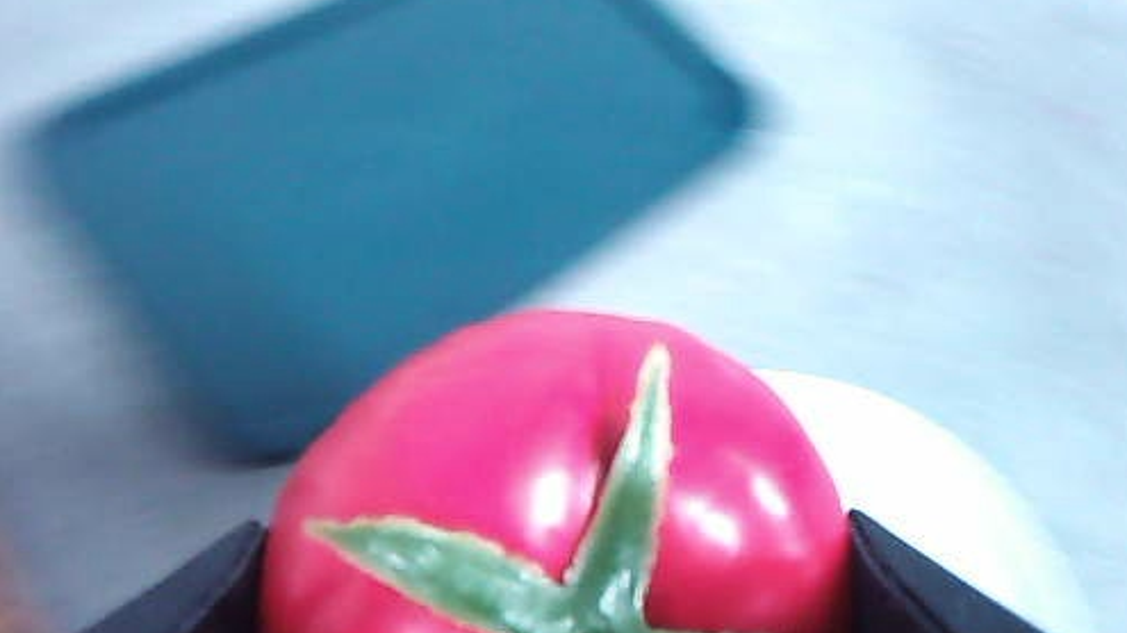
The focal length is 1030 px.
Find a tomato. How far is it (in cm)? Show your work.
Position in the image: (479, 495)
Edge pixels: (262, 577), (845, 577)
Span in pixels = 845 − 262 = 583 px
Actual span ≈ 6.4 cm
Distance from the camera = focal length × actual span / span in pixels = 1030 × 6.4 / 583 = 11.3 cm
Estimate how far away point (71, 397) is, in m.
0.327
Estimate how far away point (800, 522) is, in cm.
11.4
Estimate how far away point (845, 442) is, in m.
0.367
